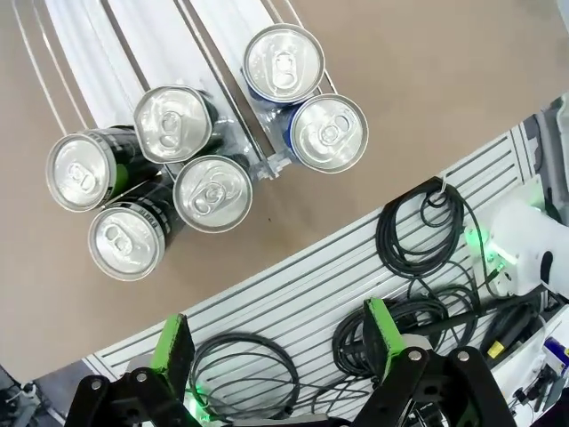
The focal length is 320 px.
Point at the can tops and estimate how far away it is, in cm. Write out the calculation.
Pixel: (212, 191)
Opposite edges: (173, 193), (252, 193)
Size in the image = 252 - 173 = 79 px
True size ≈ 5.1 cm
Distance = focal length · true size / size in the image = 320 · 5.1 / 79 = 20.7 cm
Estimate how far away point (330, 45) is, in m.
0.309
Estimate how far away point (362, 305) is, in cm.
57.5
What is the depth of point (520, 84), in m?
0.336
